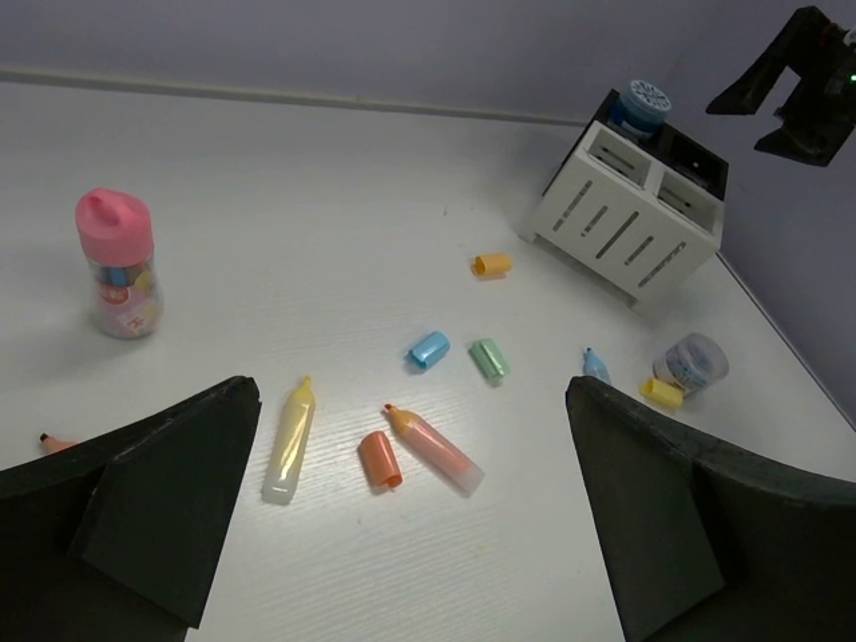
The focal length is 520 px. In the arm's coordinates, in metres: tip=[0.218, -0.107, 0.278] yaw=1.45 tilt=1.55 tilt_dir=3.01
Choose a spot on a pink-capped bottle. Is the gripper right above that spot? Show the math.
Pink-capped bottle: at (114, 221)
Spot straight below the gripper: (289, 581)
Gap right in the picture ~ -0.148 m
Gap up in the picture ~ 0.163 m
Picture right, in the arm's axes = (cos(yaw), sin(yaw)) = (cos(1.45), sin(1.45)) = (0.121, 0.993)
Picture up, in the arm's axes = (-sin(yaw), cos(yaw)) = (-0.993, 0.121)
Move = gap right * picture right + gap up * picture up = -0.148 * (0.121, 0.993) + 0.163 * (-0.993, 0.121) = (-0.180, -0.127) m
Goal = tip + move = (0.218, -0.107) + (-0.180, -0.127) = (0.038, -0.234) m
Distance to move = sqrt((-0.180)**2 + (-0.127)**2) = 0.220 m
Lined up (within 0.02 m)? 0.220 >= 0.02, so no
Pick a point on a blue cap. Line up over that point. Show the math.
Blue cap: at (432, 348)
Spot straight below the gripper: (289, 581)
Gap right in the picture ~ 0.096 m
Gap up in the picture ~ 0.204 m
Picture right, in the arm's axes = (cos(yaw), sin(yaw)) = (cos(1.45), sin(1.45)) = (0.121, 0.993)
Picture up, in the arm's axes = (-sin(yaw), cos(yaw)) = (-0.993, 0.121)
Move = gap right * picture right + gap up * picture up = 0.096 * (0.121, 0.993) + 0.204 * (-0.993, 0.121) = (-0.191, 0.120) m
Goal = tip + move = (0.218, -0.107) + (-0.191, 0.120) = (0.027, 0.013) m
Distance to move = sqrt((-0.191)**2 + 0.120**2) = 0.226 m
Lined up already (within 0.02 m)? 0.226 >= 0.02, so no
